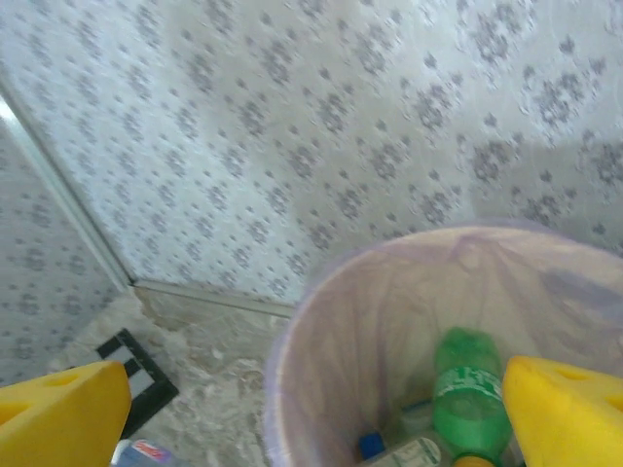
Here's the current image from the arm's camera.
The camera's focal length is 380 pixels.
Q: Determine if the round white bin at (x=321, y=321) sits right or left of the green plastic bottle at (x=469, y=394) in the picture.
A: left
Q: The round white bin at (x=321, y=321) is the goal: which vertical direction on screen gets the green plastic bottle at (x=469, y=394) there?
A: up
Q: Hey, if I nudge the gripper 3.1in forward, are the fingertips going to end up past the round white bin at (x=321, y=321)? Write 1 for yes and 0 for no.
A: 0
